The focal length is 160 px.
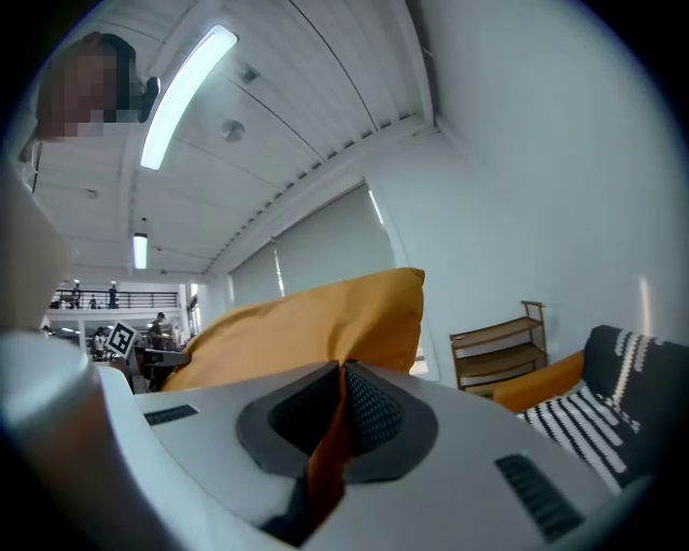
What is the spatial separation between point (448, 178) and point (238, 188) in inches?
95.46

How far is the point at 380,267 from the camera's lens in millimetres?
1738

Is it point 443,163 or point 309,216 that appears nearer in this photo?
point 443,163

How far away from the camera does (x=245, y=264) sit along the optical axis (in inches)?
119.06

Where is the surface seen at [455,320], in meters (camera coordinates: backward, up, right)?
(-1.178, -0.342, 0.929)

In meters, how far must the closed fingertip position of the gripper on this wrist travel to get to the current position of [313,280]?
2.089

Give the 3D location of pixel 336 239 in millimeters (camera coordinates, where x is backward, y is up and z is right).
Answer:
(-2019, 500, -97)

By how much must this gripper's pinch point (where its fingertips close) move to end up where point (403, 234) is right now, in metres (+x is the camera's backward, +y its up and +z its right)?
(-1.332, 0.472, 0.557)

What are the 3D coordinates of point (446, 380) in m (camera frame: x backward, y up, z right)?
(-1.155, -0.891, 0.896)

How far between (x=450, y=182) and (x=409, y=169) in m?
0.433

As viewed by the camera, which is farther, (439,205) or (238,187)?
(238,187)

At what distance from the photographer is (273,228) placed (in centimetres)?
241.2

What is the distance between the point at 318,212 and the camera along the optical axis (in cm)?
218.3

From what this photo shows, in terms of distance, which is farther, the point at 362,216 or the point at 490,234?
the point at 362,216

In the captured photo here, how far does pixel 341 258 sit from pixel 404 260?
31.39 inches

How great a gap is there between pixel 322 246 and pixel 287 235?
744mm

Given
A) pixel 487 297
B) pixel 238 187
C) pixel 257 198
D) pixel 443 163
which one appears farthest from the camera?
pixel 257 198

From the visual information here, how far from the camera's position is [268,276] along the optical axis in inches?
103.46

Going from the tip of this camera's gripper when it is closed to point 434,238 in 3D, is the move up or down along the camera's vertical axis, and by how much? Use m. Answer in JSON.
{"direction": "up", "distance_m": 0.411}

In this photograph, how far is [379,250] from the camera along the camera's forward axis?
5.743 feet

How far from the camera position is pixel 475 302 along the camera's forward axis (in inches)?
43.78

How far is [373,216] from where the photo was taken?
1.800 metres

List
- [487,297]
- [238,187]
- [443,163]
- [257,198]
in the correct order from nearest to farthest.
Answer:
1. [487,297]
2. [443,163]
3. [238,187]
4. [257,198]

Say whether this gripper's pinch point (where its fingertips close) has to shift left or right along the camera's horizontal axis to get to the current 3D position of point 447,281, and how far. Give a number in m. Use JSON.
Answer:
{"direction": "right", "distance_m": 0.875}

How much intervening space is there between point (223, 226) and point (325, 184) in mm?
1864

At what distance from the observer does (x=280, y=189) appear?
6.701ft

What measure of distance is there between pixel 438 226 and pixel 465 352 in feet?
3.619
